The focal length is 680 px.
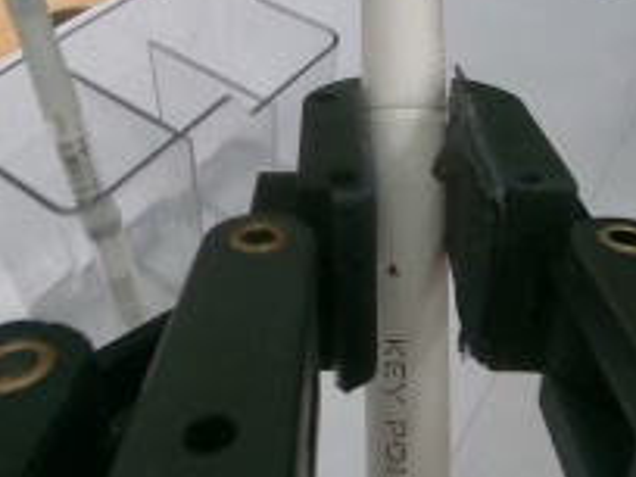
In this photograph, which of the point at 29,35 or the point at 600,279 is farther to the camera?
the point at 29,35

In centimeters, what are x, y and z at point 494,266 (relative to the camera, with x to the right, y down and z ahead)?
(2.3, 0.4, 8.6)

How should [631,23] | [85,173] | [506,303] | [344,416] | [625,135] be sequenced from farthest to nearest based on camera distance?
1. [631,23]
2. [625,135]
3. [344,416]
4. [85,173]
5. [506,303]

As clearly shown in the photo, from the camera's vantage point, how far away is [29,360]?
6.6cm

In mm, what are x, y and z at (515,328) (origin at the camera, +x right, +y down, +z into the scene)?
(26, 12, 90)

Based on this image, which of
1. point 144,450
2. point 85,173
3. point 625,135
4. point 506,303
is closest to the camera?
point 144,450

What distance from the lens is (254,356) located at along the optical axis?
63 mm

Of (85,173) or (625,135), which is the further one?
(625,135)

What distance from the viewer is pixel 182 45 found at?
0.267m

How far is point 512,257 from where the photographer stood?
0.085 meters

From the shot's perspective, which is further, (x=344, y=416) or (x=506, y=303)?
(x=344, y=416)

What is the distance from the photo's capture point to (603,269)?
0.236ft

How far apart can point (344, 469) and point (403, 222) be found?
16.2cm

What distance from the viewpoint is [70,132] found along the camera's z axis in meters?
0.216

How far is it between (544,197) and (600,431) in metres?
0.028

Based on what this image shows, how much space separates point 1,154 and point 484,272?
17.8 cm

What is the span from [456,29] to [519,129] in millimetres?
337

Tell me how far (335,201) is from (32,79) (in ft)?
0.522

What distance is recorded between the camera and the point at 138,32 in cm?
24.5

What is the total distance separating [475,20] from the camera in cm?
41.6

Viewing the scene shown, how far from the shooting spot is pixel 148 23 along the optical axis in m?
0.247

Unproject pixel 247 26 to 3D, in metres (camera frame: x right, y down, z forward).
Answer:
(-0.028, -0.087, 0.274)
